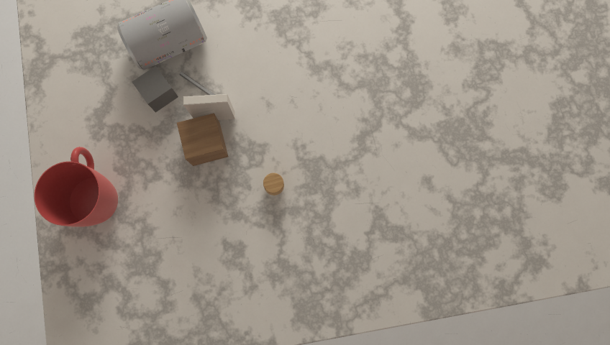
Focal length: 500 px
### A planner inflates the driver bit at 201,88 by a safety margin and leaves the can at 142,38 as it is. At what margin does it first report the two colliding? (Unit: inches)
around 1.0 inches

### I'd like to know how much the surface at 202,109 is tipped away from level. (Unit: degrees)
around 90 deg

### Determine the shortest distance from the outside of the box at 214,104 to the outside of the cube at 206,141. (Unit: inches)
around 0.2 inches

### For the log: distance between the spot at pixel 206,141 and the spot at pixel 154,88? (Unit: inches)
around 4.5 inches

